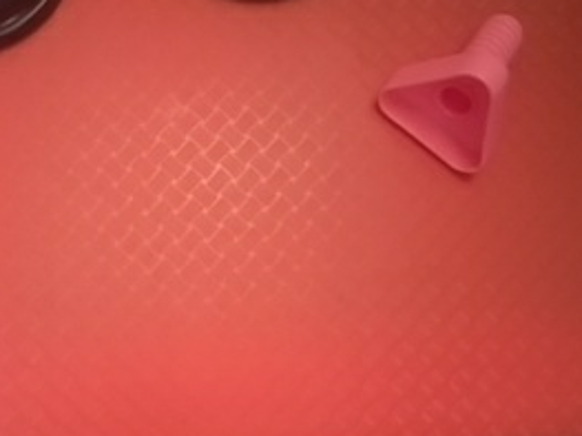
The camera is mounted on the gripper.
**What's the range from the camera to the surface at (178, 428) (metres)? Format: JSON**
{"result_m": 0.267}

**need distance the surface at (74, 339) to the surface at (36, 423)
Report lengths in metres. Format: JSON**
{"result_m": 0.035}

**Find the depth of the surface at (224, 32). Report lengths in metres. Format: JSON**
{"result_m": 0.301}

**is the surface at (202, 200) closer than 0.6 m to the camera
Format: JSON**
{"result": true}

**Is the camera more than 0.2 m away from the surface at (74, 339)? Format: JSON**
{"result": true}

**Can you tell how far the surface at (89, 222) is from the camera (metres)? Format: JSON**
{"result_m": 0.278}

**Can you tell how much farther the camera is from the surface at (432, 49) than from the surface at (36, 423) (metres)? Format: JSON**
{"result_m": 0.053}

